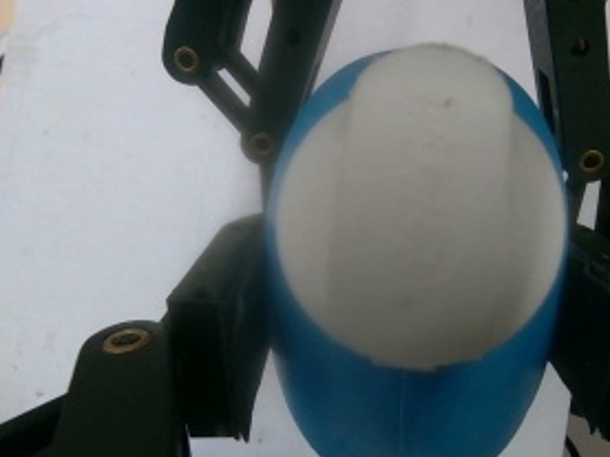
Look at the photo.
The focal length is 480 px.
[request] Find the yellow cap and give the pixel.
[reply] I can't answer that: there isn't a yellow cap in the photo.
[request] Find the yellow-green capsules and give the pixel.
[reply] I can't find the yellow-green capsules in this picture.
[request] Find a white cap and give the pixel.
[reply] column 418, row 199
